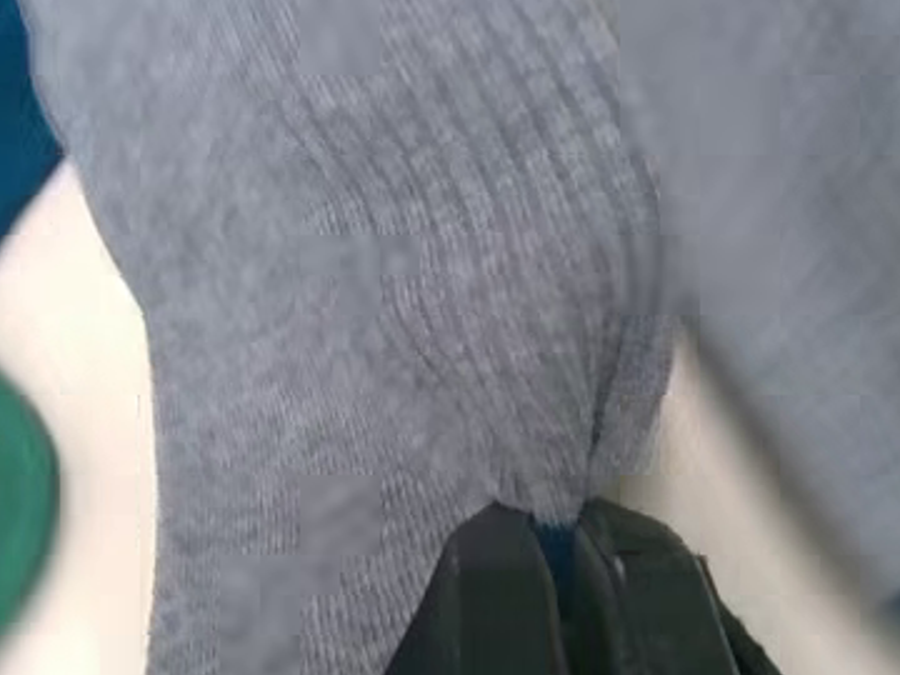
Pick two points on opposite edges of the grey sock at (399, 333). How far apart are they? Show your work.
Physical size ≈ 6.0 cm
Endpoints: (154, 374), (660, 290)
Size in the image = √((660 − 154)² + (374 − 290)²) = 513 px
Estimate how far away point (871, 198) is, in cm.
12.7
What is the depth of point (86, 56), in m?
0.13
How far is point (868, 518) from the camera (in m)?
0.12
